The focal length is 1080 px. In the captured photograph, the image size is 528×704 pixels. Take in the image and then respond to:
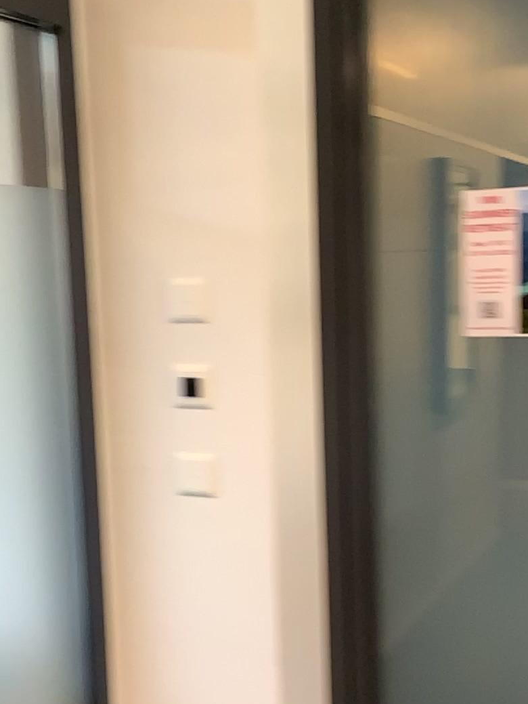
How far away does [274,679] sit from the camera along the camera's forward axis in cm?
226

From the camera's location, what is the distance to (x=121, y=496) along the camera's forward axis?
2282 millimetres

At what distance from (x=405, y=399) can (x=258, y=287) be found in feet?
8.59

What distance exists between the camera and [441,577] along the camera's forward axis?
495 centimetres

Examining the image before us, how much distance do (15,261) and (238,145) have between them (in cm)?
53

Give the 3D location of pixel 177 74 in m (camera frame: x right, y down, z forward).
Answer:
(-0.17, -0.54, 2.13)

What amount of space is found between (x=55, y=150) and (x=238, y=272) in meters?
0.47

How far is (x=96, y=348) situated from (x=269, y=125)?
58 centimetres

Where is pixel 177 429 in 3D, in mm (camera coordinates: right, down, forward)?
(-176, 159, 2202)

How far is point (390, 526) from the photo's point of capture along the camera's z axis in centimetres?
453

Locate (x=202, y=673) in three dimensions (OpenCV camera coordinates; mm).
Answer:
(-127, 671, 2237)

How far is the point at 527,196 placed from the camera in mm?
2175

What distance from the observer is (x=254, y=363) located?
2.15m

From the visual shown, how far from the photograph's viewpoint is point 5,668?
87.6 inches

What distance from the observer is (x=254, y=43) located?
213 cm

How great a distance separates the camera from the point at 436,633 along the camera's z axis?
14.4 ft
